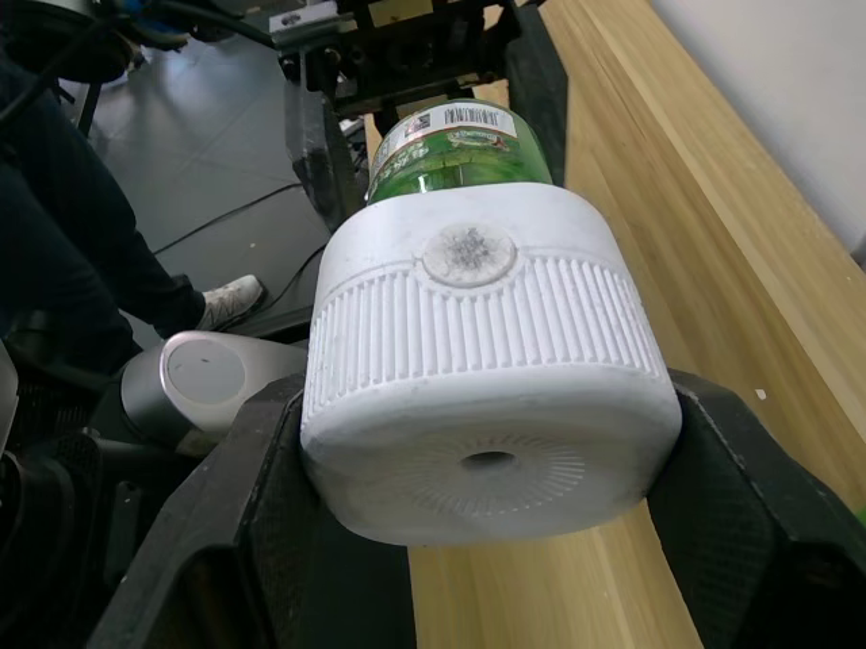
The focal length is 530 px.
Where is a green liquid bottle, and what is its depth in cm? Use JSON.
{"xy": [462, 142], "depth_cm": 11.1}
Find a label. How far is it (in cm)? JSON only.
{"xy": [458, 114], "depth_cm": 11.8}
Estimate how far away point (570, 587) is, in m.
0.255
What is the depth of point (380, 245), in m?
0.081
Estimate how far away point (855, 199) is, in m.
0.321
